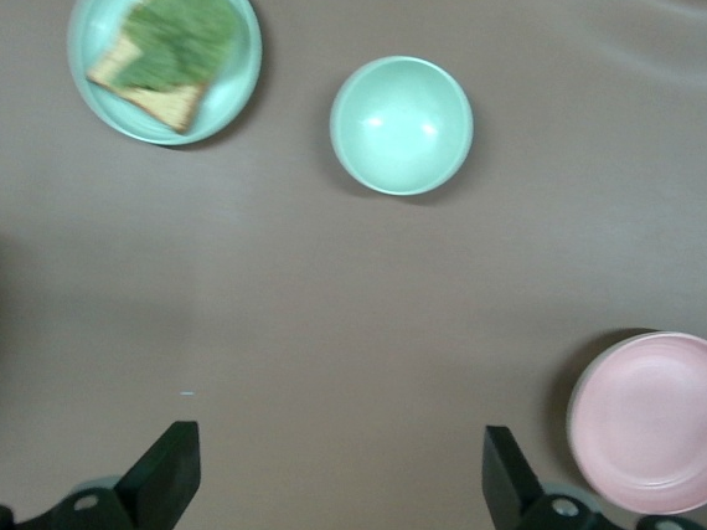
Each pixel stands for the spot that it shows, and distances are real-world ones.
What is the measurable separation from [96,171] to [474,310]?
45.1cm

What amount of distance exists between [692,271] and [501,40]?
327 millimetres

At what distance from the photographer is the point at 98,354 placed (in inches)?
22.11

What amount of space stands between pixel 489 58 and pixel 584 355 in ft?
1.12

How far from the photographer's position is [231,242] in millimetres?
543

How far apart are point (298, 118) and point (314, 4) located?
0.405ft

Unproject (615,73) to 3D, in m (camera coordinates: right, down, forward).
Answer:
(0.282, -0.205, 0.504)

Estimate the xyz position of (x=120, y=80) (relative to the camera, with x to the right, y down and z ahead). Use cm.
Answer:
(-24.2, -19.2, 50.8)

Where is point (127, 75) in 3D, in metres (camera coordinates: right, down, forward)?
(-0.234, -0.196, 0.505)

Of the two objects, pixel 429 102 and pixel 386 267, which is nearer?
pixel 429 102

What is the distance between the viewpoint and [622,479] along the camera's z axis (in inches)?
19.75

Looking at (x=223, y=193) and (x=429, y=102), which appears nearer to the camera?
(x=429, y=102)

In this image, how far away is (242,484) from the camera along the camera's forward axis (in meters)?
0.56

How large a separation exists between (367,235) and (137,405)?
1.087 ft

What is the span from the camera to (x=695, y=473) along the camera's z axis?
498 millimetres

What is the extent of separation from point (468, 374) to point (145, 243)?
0.39 metres

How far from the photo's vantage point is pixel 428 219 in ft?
1.73

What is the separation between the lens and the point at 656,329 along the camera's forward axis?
51.5 centimetres

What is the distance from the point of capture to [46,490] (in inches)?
22.67

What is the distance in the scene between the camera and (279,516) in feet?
1.83
